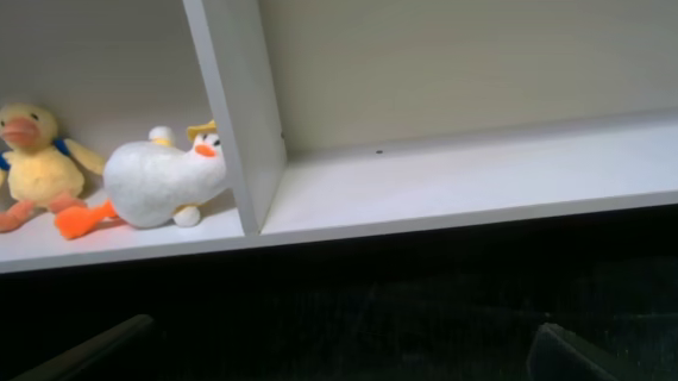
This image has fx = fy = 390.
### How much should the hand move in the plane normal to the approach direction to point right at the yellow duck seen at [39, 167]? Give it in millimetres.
Left: 316 millimetres, then down: 78 millimetres.

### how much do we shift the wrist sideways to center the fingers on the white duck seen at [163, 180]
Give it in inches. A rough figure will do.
Left: 6 inches.

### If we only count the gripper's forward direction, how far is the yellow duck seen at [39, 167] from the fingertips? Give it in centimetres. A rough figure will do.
Around 29 centimetres.

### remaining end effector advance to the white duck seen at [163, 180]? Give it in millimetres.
Around 225 millimetres.

